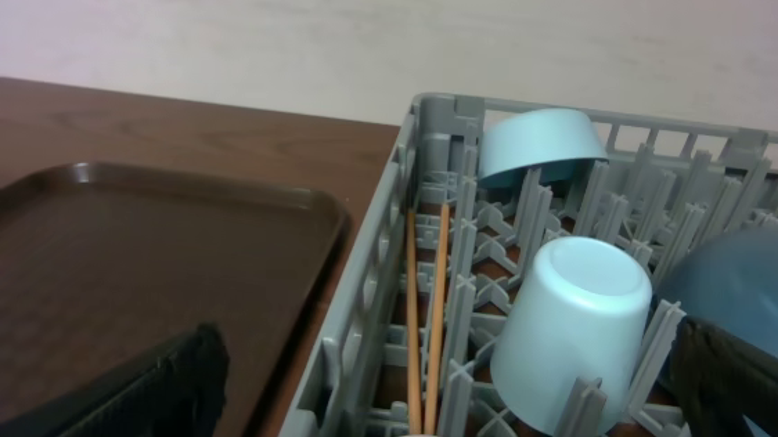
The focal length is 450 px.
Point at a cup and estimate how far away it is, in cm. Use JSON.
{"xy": [571, 336], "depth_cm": 20.5}
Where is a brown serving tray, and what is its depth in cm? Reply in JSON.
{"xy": [148, 250], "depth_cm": 35.8}
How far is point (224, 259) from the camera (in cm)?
35.8
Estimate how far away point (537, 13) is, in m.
0.536
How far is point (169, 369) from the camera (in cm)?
7.7
